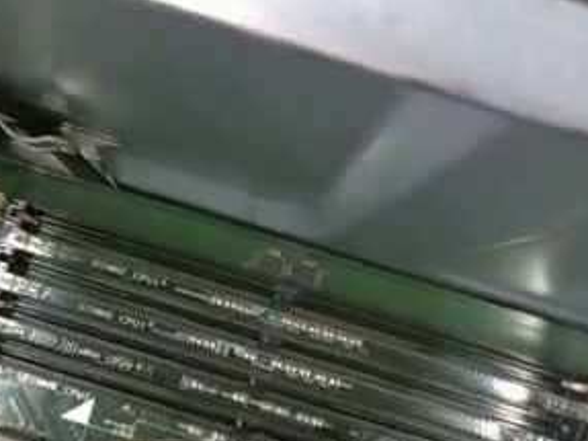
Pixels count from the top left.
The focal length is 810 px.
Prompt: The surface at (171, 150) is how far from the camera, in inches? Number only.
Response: 6.3

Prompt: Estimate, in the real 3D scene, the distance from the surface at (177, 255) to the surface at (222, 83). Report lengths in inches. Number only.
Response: 3.6

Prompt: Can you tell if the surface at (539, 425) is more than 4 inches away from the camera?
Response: Yes

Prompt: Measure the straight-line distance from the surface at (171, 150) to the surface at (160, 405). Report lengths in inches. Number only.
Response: 2.4

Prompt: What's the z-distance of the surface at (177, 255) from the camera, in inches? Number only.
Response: 7.5

